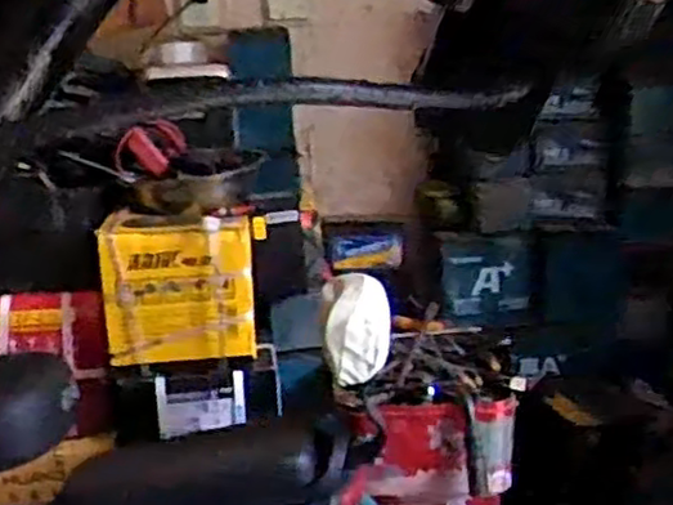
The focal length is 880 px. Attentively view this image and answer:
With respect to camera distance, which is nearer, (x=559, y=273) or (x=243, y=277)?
(x=243, y=277)

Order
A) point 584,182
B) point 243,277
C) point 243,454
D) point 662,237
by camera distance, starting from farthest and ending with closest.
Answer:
point 584,182 → point 662,237 → point 243,277 → point 243,454

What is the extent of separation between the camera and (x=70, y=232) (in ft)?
3.99

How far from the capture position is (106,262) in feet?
3.80

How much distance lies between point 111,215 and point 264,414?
1.152 ft

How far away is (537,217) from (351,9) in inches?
20.71

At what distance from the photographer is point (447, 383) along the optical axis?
1.26 m

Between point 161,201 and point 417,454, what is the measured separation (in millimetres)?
506

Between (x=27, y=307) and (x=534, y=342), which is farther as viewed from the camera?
(x=534, y=342)

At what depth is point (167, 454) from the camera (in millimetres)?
1064

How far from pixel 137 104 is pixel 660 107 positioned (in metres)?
0.85

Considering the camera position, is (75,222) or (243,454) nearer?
(243,454)

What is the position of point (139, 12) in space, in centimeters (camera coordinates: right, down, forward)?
(-34.5, -42.0, 155.6)

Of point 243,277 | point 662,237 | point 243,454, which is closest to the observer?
point 243,454

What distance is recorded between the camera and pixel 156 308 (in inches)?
45.98

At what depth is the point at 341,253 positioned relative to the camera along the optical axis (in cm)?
162.5

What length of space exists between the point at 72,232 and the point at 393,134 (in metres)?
0.71

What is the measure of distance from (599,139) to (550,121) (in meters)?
0.10

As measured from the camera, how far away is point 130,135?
1.27 meters

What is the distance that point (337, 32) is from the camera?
169.1cm

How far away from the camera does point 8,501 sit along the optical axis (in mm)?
1211

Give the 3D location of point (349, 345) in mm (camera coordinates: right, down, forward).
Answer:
(13, 97, 917)

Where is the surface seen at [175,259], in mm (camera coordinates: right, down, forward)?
(-210, 9, 1161)
